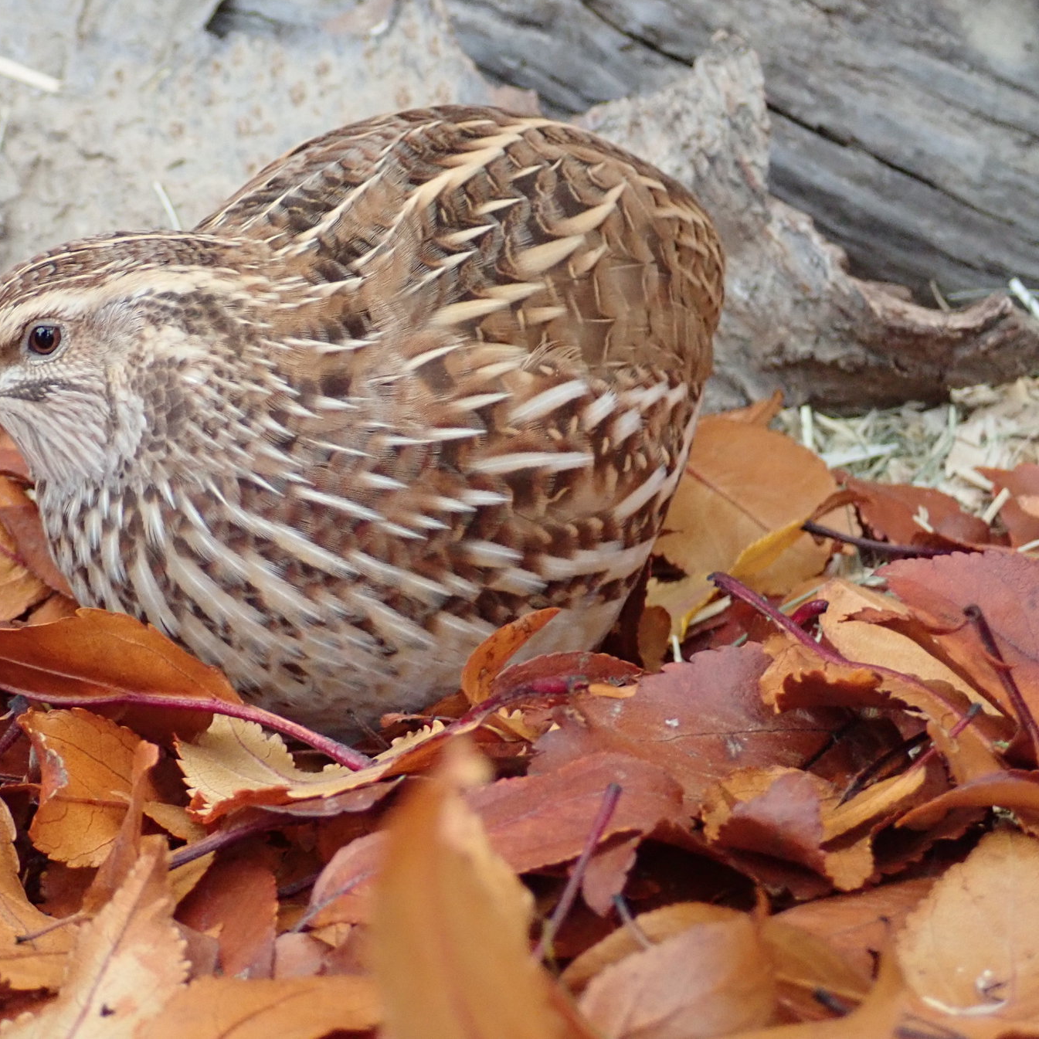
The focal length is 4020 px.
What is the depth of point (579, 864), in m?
0.56
